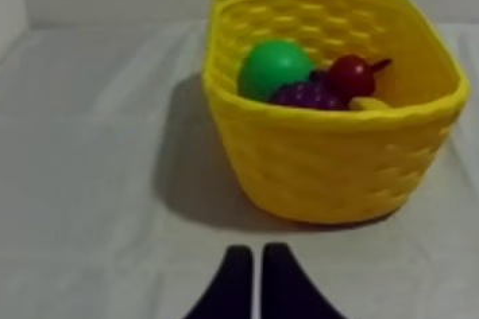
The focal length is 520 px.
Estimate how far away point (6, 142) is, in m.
0.503
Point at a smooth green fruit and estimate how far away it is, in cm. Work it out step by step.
Position in the image: (277, 65)
Edges: (239, 84), (303, 51)
Size in the image = √((303 - 239)² + (84 - 51)²) = 72 px
Actual size ≈ 6.7 cm
Depth = focal length · actual size / size in the image = 520 · 6.7 / 72 = 48.4 cm
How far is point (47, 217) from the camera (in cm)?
41.1
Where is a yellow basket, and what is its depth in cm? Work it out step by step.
Position in the image: (331, 166)
Edges: (203, 86), (453, 121)
Size in the image = √((453 - 203)² + (121 - 86)²) = 252 px
Actual size ≈ 16.9 cm
Depth = focal length · actual size / size in the image = 520 · 16.9 / 252 = 34.9 cm
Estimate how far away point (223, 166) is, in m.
0.445
